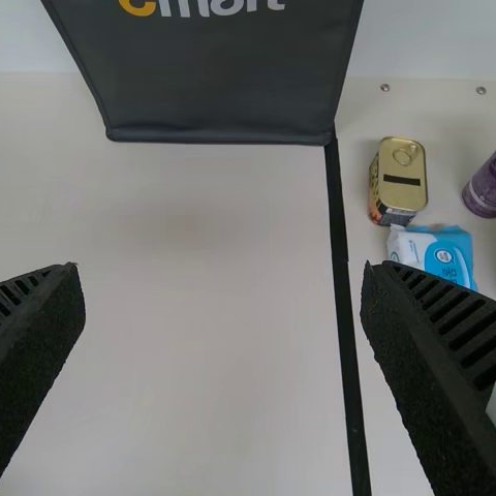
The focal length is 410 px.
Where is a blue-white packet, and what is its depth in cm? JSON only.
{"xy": [440, 252], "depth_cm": 42.3}
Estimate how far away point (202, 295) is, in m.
0.454
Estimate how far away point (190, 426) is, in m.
0.397
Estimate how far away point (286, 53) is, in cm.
42.6
